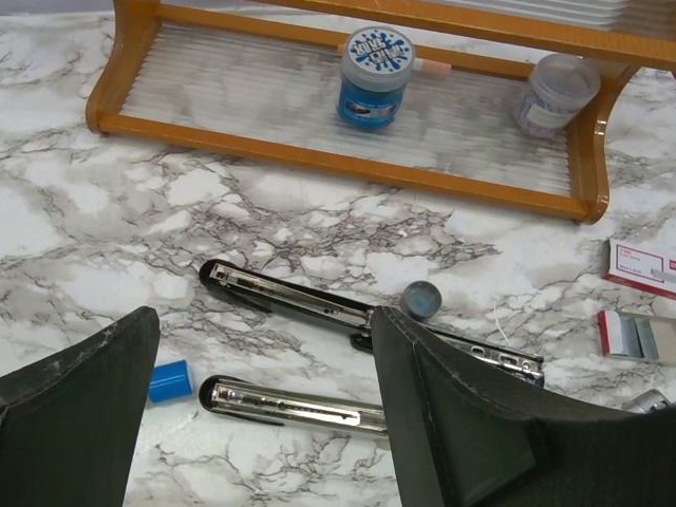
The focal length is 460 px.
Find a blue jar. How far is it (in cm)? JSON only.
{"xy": [379, 52], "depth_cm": 41.1}
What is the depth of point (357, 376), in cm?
37.1
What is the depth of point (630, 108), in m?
0.504
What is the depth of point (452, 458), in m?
0.082
